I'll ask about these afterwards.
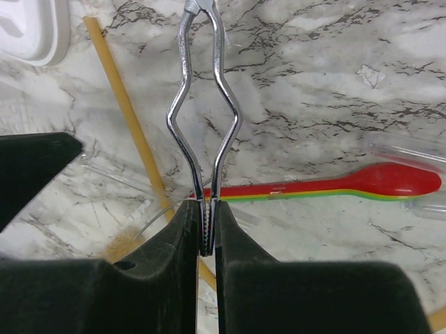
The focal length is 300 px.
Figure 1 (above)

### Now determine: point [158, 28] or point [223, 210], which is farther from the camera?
Point [158, 28]

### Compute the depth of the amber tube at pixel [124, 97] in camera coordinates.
About 8.2 inches

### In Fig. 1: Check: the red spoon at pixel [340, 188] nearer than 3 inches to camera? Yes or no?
No

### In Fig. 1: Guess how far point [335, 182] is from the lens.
About 6.3 inches

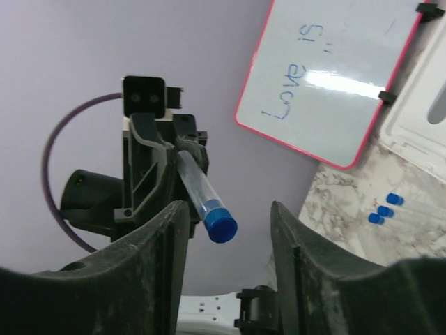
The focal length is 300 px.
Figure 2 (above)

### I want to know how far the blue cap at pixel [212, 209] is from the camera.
About 6.5 inches

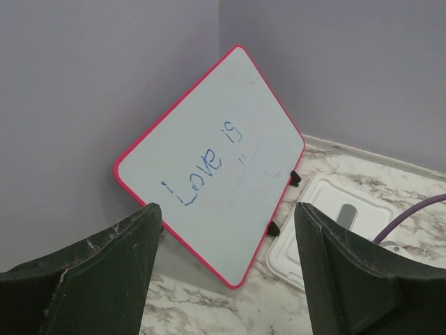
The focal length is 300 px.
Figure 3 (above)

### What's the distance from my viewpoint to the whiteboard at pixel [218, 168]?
About 21.4 inches

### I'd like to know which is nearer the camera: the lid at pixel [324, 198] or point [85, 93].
Point [85, 93]

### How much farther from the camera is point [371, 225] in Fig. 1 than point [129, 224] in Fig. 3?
2.2 inches

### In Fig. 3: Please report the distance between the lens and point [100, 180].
About 17.8 inches

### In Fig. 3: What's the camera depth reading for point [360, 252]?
About 3.2 inches

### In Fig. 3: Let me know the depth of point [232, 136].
About 23.0 inches

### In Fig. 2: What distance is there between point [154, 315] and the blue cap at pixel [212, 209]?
About 3.1 inches

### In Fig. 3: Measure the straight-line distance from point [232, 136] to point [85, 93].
About 10.9 inches

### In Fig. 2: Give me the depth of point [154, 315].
About 3.6 inches

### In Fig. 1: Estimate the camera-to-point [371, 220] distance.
About 6.5 inches

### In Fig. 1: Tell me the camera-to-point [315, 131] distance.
About 6.3 inches

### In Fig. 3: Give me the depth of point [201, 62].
About 27.0 inches

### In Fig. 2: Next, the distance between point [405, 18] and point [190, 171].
About 20.5 inches

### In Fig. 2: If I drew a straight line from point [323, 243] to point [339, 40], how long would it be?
About 22.8 inches

